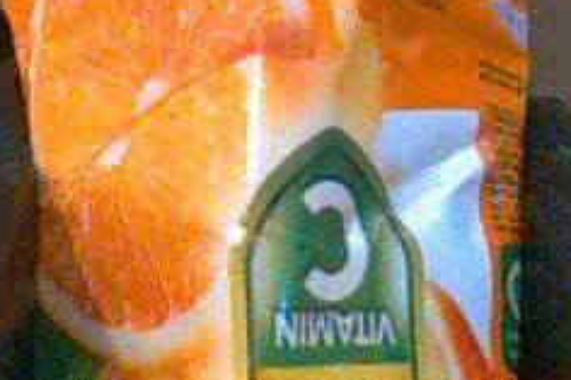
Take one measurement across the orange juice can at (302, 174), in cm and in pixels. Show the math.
Physical size ≈ 3.7 cm
Edges: (42, 174), (516, 174)
Apparent size = 516 - 42 = 474 px
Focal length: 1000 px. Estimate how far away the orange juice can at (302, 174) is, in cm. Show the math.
Depth = focal length * physical size / apparent size = 1000 * 3.7 / 474 = 7.8 cm
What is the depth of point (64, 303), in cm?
7.6
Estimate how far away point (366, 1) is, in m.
0.074
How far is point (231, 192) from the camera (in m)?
0.070
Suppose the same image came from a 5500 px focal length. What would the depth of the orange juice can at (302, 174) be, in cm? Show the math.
Depth = focal length * physical size / apparent size = 5500 * 3.7 / 474 = 42.9 cm
